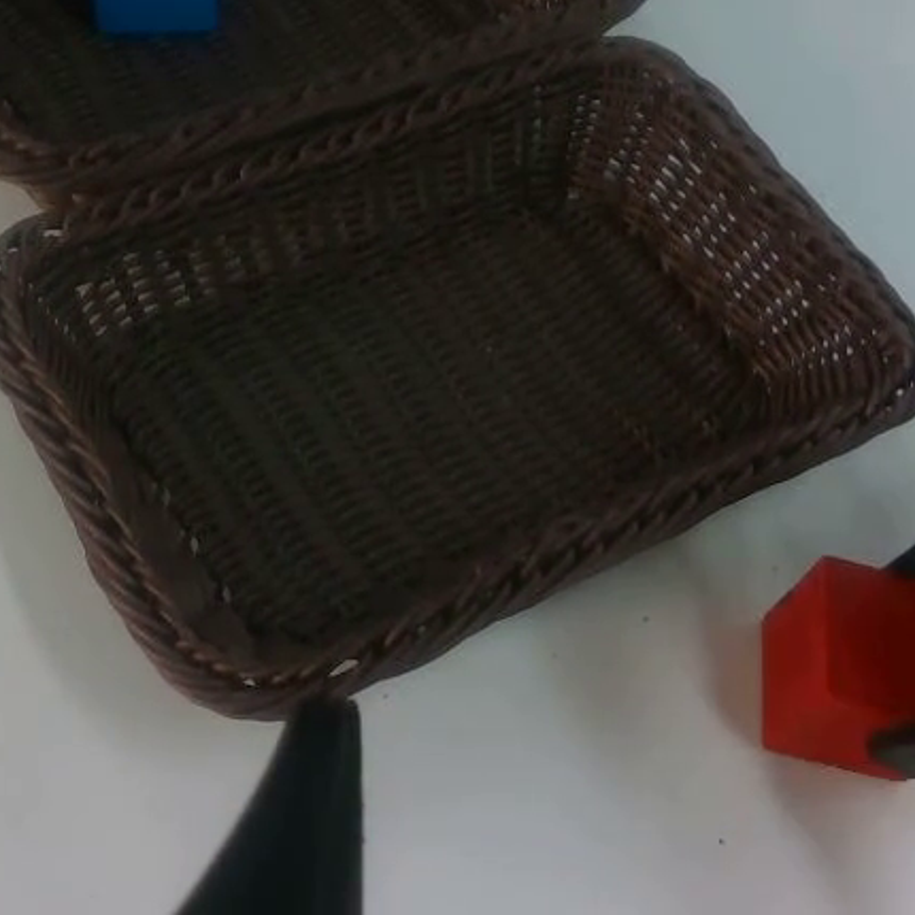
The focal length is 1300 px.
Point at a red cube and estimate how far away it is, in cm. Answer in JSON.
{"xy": [867, 643], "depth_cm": 40.7}
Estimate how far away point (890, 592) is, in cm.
41.6
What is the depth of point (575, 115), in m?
0.521
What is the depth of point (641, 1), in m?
0.530
